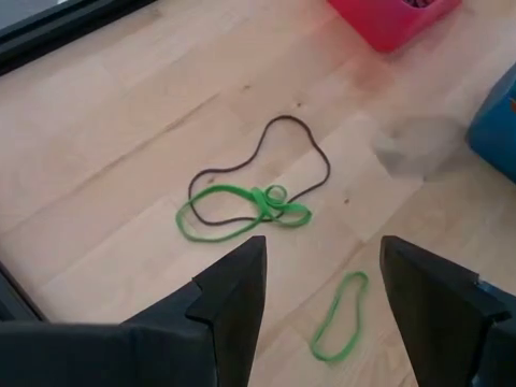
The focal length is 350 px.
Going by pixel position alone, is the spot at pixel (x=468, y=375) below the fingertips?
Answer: yes
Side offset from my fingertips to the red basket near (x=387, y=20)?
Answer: right: 3.1 in
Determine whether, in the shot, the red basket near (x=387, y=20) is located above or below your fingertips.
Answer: above
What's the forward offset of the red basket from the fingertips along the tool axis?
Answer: 10.8 in
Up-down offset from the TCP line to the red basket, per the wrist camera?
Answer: up: 4.0 in
